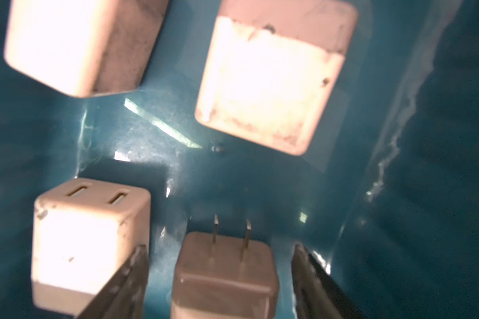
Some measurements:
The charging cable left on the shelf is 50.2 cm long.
**Give me the range from the camera to the dusty pink plug at (224, 274).**
87 millimeters.

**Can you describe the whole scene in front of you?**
I'm looking down into a dark blue, shiny container holding four pale, pinkish block-like objects with rounded corners. One is at the bottom between the dark tips of my gripper, one is to its left, and two are near the top of the view. The lighting is bright in places, with glare on the blocks and the blue surface.

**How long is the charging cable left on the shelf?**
The charging cable is 50.2 cm long.

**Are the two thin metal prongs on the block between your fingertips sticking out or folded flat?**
They are sticking out.

